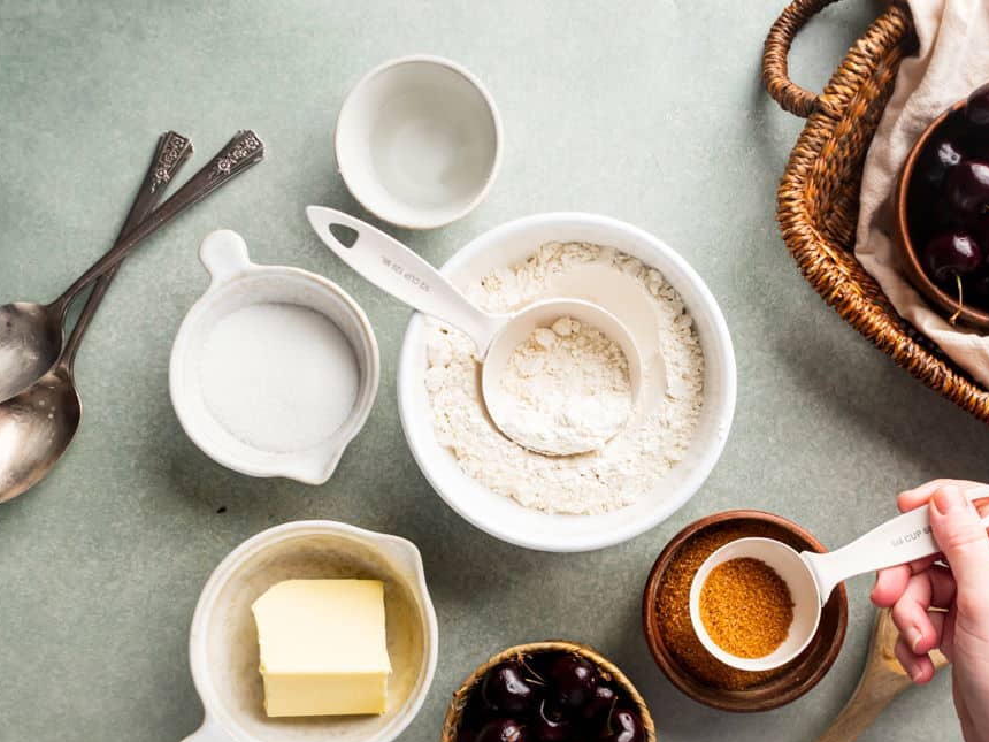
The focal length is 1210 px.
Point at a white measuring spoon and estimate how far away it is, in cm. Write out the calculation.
Pixel: (487, 326)
Opposite edges: (307, 209), (633, 417)
Apparent size = √((633 - 307)² + (417 - 209)²) = 387 px
Real size ≈ 17.2 cm
Depth = focal length × real size / apparent size = 1210 × 17.2 / 387 = 53.8 cm
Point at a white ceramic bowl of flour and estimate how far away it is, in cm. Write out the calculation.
Pixel: (552, 521)
Opposite edges: (500, 538), (646, 235)
Apparent size = √((646 - 500)² + (538 - 235)²) = 336 px
Real size ≈ 15.2 cm
Depth = focal length × real size / apparent size = 1210 × 15.2 / 336 = 54.7 cm
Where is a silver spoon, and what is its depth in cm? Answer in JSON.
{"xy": [54, 396], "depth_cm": 58.0}
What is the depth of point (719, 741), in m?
0.594
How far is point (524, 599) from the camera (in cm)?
59.1
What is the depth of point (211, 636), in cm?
54.5
